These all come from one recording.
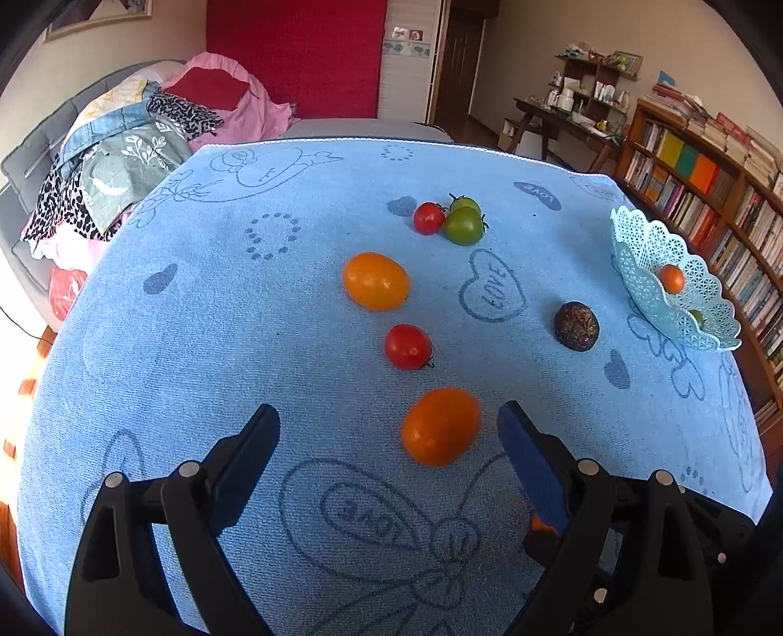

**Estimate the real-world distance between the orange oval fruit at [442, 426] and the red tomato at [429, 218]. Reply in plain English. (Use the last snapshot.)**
They're about 17.9 centimetres apart.

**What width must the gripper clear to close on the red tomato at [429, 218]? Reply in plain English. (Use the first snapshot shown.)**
That'd be about 2.8 centimetres.

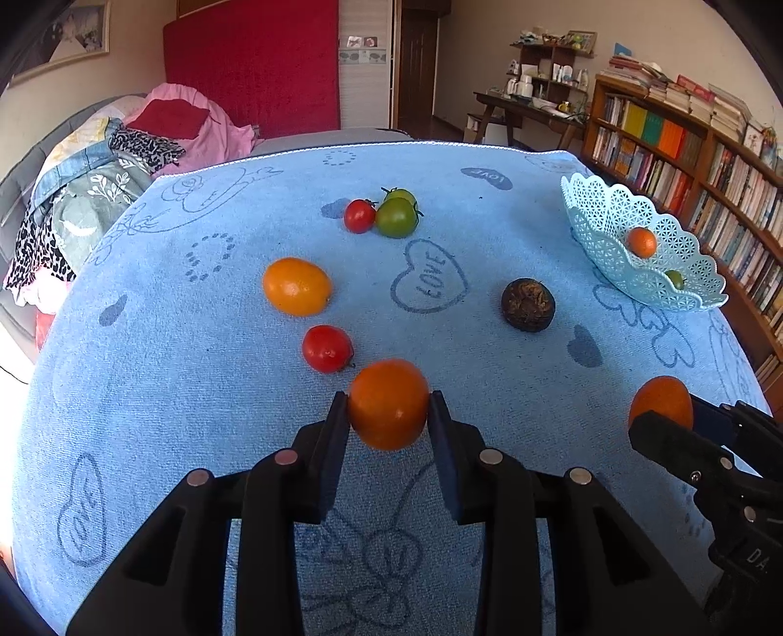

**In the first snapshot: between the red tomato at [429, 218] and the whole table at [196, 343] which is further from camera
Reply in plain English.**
Probably the red tomato.

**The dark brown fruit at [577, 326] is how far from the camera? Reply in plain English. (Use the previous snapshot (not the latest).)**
The camera is 18.7 centimetres from the dark brown fruit at [577, 326].

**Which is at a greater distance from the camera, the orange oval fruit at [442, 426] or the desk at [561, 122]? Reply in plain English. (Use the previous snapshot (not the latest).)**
The desk, by depth.

